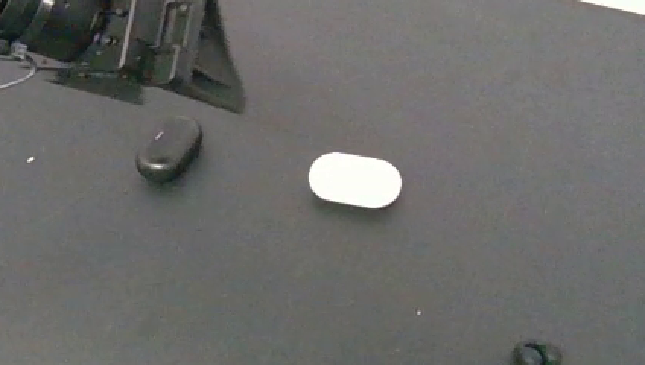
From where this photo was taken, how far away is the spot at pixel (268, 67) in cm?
60.8 cm

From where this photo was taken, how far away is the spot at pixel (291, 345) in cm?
42.4 cm

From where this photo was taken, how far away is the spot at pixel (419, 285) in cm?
45.4 cm

